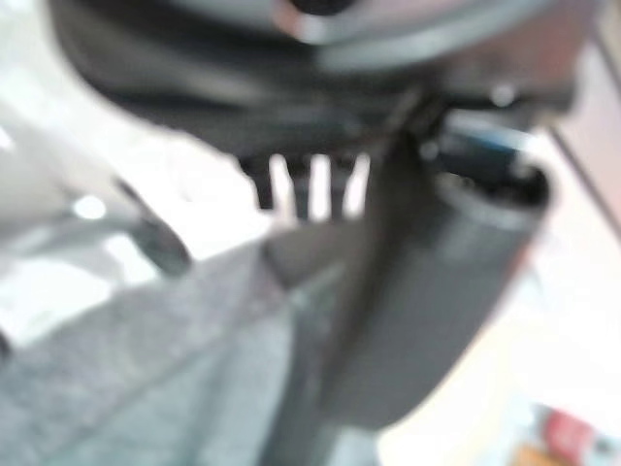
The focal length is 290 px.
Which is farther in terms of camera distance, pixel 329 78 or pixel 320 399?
pixel 320 399

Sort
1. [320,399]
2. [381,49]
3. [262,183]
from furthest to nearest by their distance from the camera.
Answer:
1. [262,183]
2. [320,399]
3. [381,49]

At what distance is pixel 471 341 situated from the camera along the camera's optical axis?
7.1 centimetres

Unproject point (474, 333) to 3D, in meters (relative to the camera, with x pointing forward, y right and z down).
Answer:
(0.069, 0.035, 0.021)

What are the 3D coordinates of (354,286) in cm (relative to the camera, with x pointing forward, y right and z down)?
(7.2, 0.7, 1.0)

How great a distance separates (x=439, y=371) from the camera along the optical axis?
0.081 metres

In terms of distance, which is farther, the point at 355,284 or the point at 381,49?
the point at 355,284

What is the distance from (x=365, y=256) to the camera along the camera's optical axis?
0.067 metres

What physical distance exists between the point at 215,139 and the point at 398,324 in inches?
2.38

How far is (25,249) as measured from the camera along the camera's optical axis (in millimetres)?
215

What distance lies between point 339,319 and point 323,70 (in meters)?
0.061

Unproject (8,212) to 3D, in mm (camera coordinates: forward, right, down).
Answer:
(203, -223, -23)

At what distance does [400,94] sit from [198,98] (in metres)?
0.034

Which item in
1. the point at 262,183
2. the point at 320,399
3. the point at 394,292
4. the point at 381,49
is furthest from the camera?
the point at 262,183

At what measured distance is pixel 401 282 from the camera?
0.199ft

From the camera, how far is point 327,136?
2.51 inches

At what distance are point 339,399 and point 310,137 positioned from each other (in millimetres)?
79

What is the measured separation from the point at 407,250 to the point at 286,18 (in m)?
0.040

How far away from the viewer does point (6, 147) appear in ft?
0.830

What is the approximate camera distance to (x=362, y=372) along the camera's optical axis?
0.086m

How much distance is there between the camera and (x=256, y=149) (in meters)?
0.073

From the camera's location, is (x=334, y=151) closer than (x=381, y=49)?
No
